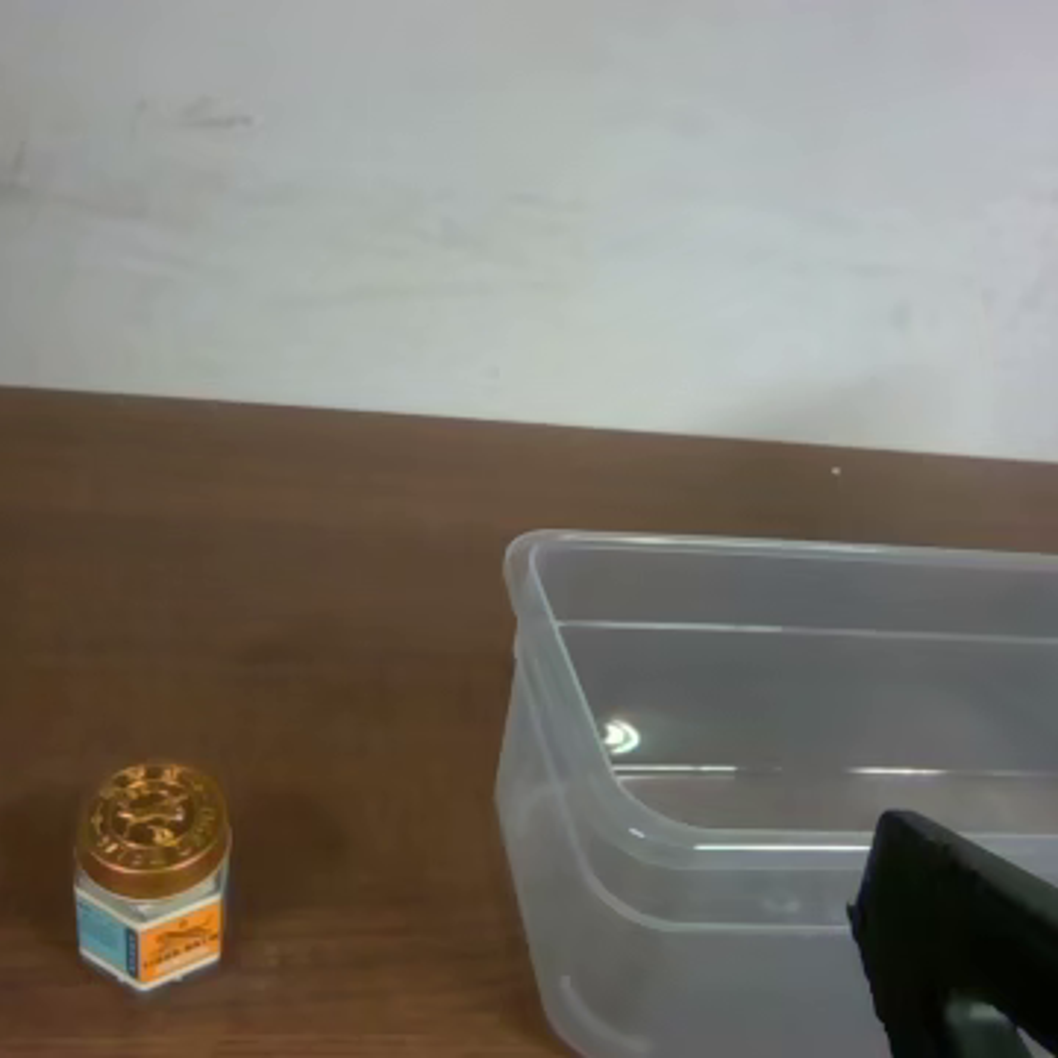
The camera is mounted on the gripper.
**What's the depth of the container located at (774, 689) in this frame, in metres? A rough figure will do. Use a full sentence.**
The container located at (774, 689) lies at roughly 0.35 metres from the camera.

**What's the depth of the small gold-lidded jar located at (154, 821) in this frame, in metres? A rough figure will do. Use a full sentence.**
The small gold-lidded jar located at (154, 821) lies at roughly 0.25 metres from the camera.

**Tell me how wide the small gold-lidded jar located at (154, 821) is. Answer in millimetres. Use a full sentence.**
The small gold-lidded jar located at (154, 821) is roughly 38 millimetres across.

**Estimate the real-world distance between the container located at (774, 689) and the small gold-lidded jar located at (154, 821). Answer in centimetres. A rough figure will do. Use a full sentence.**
The Euclidean distance from the container located at (774, 689) to the small gold-lidded jar located at (154, 821) measures 22 centimetres.

